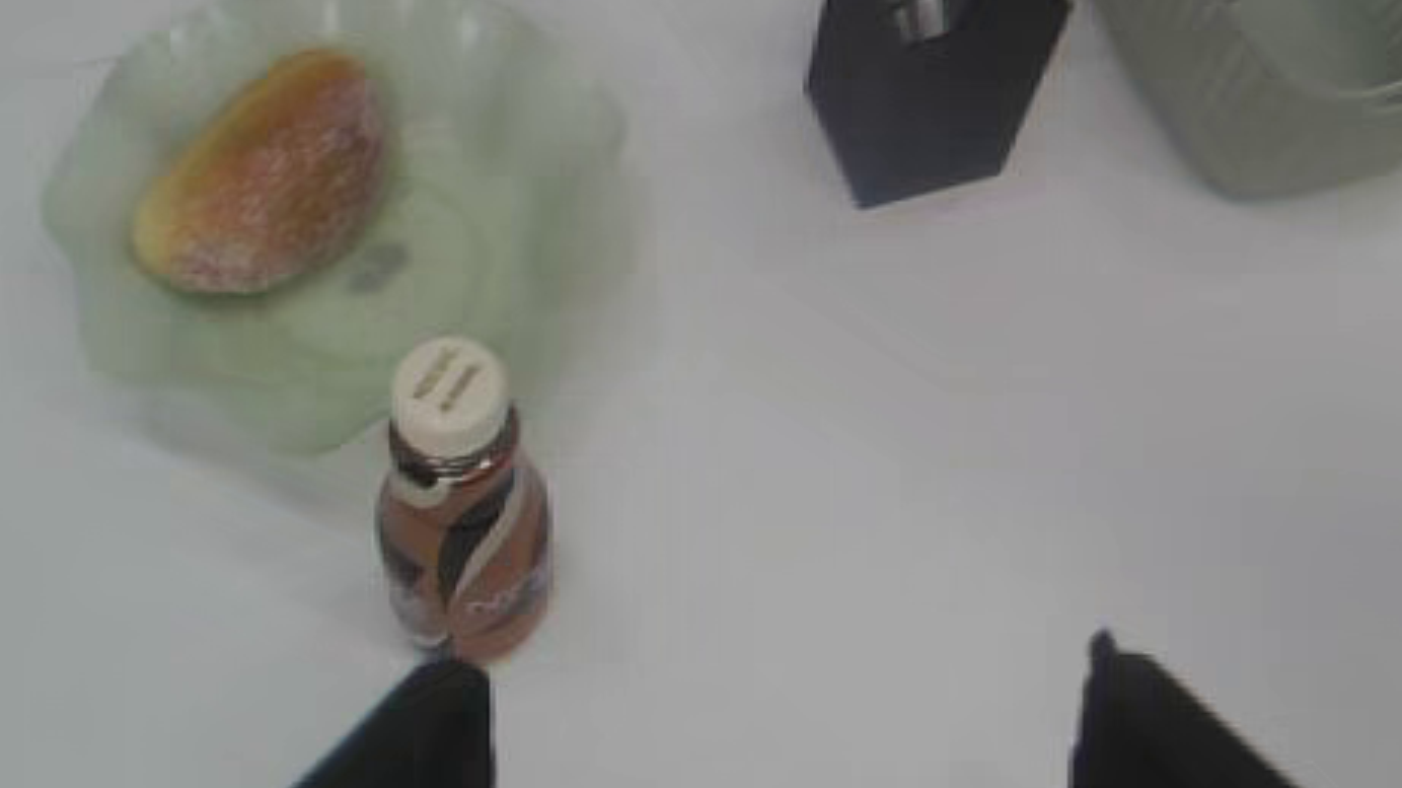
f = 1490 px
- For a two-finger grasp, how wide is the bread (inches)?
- It measures about 2.6 inches.
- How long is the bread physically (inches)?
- Estimated 4.3 inches.
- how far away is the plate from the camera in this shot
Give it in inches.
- 24.9 inches, roughly.
